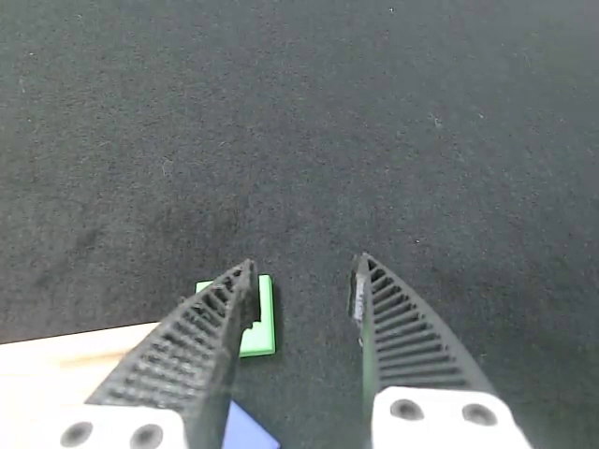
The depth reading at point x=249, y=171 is 9.6 inches.
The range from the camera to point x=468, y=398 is 3.2 inches.
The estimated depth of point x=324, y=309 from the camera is 7.9 inches.
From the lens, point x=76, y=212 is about 9.2 inches away.
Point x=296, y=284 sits 8.2 inches from the camera.
